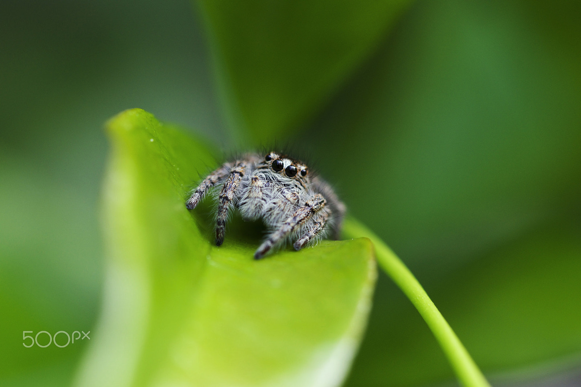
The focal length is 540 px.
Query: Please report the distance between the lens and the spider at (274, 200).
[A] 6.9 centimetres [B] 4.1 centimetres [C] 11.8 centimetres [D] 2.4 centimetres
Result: [B]
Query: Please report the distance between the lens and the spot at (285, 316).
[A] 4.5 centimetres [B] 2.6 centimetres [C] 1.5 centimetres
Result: [B]
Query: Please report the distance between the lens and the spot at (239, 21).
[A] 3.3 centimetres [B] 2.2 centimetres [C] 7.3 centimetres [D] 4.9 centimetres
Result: [D]
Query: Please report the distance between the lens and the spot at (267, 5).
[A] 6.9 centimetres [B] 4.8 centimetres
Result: [B]
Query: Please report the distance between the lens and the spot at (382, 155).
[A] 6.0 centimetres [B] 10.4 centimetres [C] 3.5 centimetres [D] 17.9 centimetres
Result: [A]
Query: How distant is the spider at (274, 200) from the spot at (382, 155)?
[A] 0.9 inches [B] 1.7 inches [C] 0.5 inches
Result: [A]
